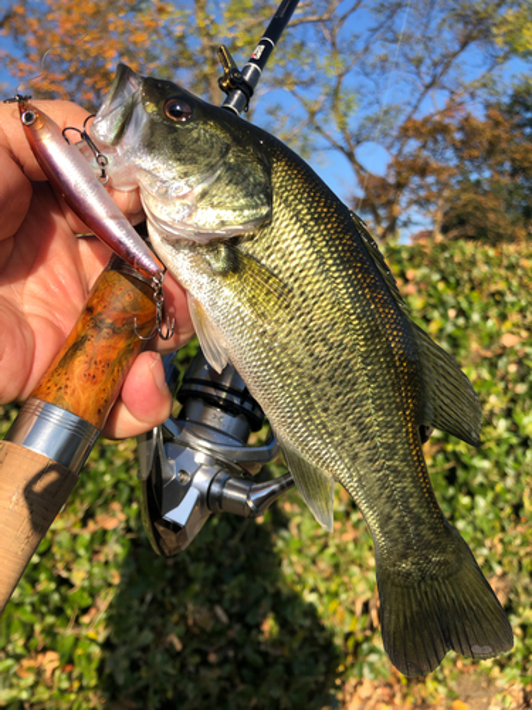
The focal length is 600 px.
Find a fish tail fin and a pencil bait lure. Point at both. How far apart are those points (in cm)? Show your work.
Fish tail fin: pixel (440, 616), depth ≈ 21.6 cm
Pencil bait lure: pixel (88, 196), depth ≈ 18.1 cm
Offset across the image ≈ 18.4 cm
Depth offset = 21.6 - 18.1 = 3.5 cm
Straight-line distance = √(offset across the image² + depth offset²) = √(18.4² + 3.5²) = 18.7 cm
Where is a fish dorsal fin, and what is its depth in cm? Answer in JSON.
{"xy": [447, 392], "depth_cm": 22.6}
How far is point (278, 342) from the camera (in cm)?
20.8
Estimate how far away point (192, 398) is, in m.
0.255
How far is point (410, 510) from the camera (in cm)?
22.0
